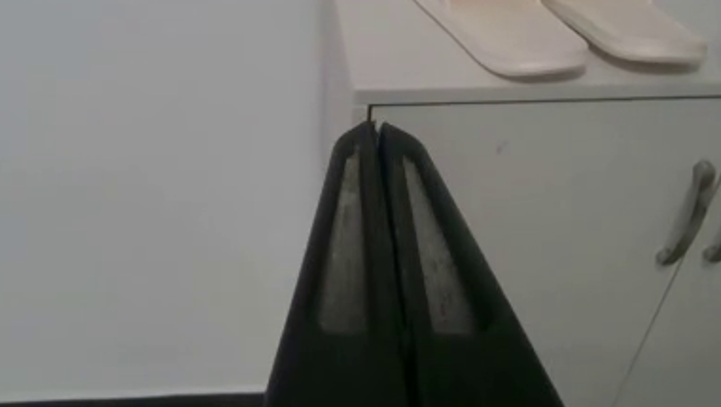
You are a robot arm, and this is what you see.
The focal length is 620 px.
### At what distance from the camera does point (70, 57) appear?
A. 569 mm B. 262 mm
A.

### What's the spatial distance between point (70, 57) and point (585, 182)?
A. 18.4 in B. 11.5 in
A.

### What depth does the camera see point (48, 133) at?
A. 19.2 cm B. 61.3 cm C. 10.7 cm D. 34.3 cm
B.

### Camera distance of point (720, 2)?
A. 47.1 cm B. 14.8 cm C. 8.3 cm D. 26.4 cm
A.

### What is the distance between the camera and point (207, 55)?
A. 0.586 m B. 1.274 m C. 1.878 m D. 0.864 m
A.

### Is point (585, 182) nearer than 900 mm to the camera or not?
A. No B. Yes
B.

